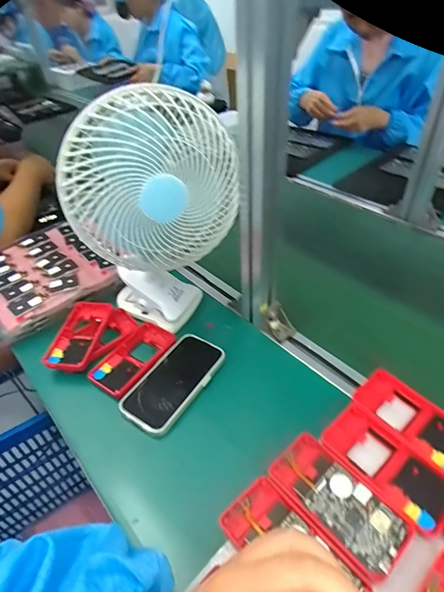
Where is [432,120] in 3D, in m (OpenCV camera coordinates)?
(0.382, -0.319, 0.675)

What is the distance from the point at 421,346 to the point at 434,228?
0.896 ft

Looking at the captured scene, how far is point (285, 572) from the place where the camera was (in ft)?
0.61

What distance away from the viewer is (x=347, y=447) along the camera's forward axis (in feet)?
1.27

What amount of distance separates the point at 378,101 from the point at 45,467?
4.879 feet

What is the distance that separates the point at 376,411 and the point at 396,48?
120.4 centimetres

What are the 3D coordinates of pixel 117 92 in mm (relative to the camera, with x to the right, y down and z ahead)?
(-115, -223, 409)

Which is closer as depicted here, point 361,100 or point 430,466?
point 430,466

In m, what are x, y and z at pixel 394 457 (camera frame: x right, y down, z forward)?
(0.173, 0.163, 0.375)

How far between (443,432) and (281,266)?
31.5 cm

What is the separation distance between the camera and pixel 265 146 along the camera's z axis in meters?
0.40

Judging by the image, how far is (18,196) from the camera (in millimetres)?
878

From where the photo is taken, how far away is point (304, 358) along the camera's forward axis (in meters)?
0.57

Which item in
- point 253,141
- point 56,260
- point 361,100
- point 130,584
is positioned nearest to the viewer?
point 130,584

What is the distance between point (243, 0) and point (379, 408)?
431mm

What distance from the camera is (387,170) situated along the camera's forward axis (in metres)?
0.95

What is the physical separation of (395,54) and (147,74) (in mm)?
1248

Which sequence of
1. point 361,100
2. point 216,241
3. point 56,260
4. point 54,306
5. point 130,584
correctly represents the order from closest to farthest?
point 130,584
point 216,241
point 54,306
point 56,260
point 361,100

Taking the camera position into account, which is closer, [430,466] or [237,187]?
[430,466]

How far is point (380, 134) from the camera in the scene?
1207mm

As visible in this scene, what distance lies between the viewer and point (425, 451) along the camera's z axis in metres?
0.38

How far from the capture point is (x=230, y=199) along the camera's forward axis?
18.48 inches

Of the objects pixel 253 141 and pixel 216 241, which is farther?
pixel 216 241
